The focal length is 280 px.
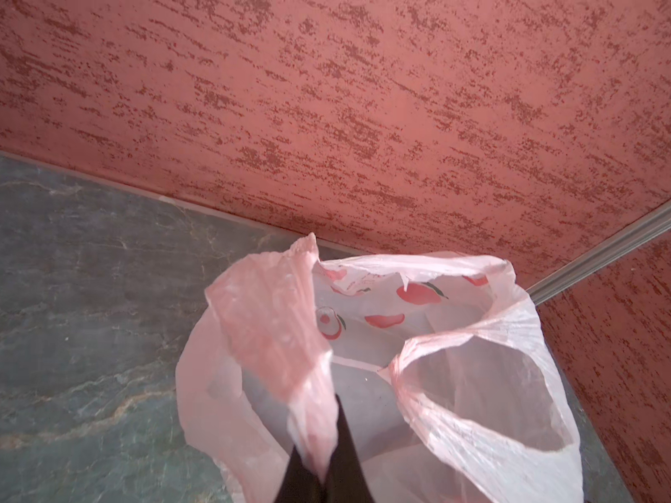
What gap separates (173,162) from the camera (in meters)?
0.42

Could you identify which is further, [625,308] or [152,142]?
[625,308]

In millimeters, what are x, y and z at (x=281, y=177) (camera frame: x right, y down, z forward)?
(-88, -112, 451)

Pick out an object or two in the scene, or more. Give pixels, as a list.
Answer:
- plastic bag [263, 330]

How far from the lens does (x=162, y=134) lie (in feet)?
1.26

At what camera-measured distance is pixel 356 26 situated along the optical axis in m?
0.32

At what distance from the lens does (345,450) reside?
71 millimetres

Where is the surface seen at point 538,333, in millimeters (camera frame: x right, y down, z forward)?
(129, 49, 187)

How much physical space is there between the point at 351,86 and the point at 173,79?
0.721 feet

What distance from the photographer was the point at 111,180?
1.353 ft

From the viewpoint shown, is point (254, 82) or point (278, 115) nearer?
point (254, 82)

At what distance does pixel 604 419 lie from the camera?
628 mm

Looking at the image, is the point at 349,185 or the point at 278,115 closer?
the point at 278,115

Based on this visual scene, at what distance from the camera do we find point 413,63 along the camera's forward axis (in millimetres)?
348

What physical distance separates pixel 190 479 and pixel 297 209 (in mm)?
371

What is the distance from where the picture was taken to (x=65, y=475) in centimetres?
23.0

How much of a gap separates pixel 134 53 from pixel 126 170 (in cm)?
17.2

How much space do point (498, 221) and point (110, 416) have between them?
0.66m
